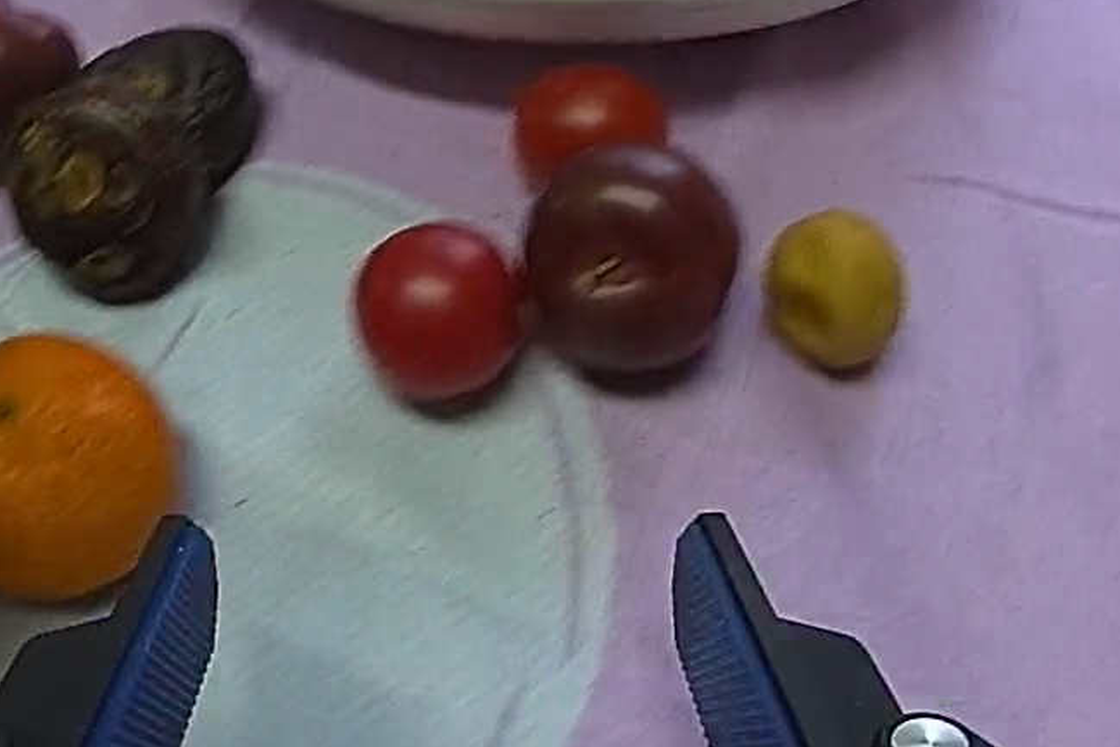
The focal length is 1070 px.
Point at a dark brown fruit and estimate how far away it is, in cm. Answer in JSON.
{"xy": [111, 188], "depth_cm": 19.6}
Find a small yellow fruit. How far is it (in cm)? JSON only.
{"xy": [839, 288], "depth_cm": 17.3}
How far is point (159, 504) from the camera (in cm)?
16.3
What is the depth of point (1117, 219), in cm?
20.2
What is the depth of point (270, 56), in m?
0.257
